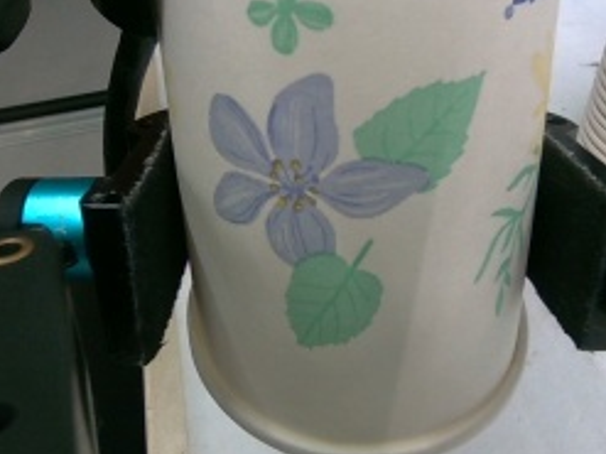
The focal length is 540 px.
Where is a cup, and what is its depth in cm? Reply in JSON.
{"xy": [337, 65], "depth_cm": 6.4}
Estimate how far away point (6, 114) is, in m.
1.441
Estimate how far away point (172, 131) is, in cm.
8.4
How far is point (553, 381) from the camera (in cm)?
18.2
